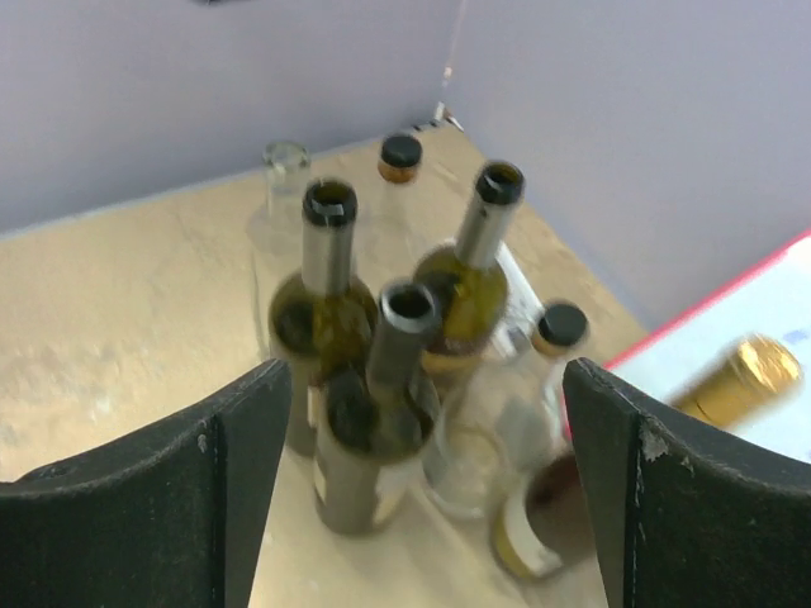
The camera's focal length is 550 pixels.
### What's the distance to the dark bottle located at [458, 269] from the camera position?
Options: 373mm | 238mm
373mm

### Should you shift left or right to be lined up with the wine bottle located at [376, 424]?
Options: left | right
left

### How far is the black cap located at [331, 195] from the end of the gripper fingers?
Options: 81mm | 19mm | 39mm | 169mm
169mm

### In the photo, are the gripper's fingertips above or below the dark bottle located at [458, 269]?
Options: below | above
below

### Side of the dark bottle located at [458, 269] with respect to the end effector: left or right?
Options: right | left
right

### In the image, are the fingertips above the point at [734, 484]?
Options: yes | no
yes

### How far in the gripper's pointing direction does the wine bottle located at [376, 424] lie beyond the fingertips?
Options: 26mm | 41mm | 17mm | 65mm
65mm

